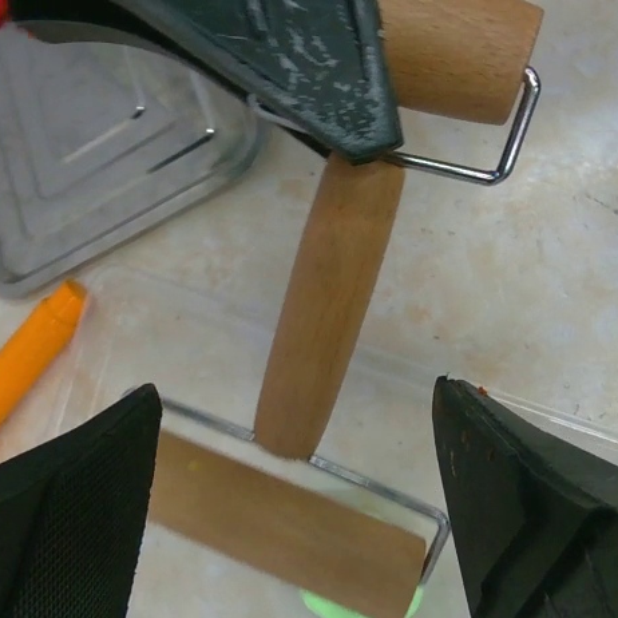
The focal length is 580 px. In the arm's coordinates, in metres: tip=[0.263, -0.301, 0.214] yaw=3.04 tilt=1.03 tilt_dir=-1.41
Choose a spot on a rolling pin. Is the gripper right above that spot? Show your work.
Rolling pin: at (459, 43)
Going straight down, the gripper lands at: (316, 395)
Error right in the picture ≈ 0.045 m
Error up in the picture ≈ 0.074 m
Picture right, in the arm's axes = (cos(yaw), sin(yaw)) = (cos(3.04), sin(3.04)) = (-0.995, 0.101)
Picture up, in the arm's axes = (-sin(yaw), cos(yaw)) = (-0.101, -0.995)
Move = error right × picture right + error up × picture up = 0.045 × (-0.995, 0.101) + 0.074 × (-0.101, -0.995) = (-0.052, -0.069) m
New position = tip + move = (0.263, -0.301) + (-0.052, -0.069) = (0.211, -0.370) m
Distance to move = √((-0.052)² + (-0.069)²) = 0.086 m
Lined up (within 0.02 m)? 0.086 ≥ 0.02, so no
